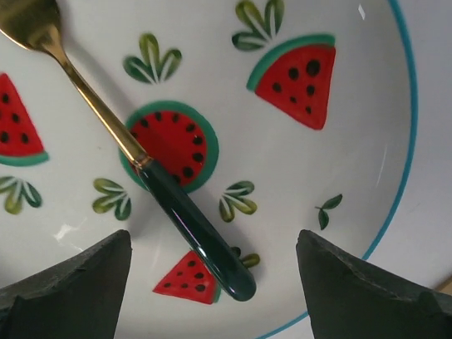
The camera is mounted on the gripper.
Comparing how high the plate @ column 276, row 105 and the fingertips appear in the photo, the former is higher.
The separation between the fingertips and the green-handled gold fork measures 10.9 centimetres.
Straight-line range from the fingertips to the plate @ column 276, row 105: 6.3 centimetres.
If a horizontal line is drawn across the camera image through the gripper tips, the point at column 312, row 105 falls above it.
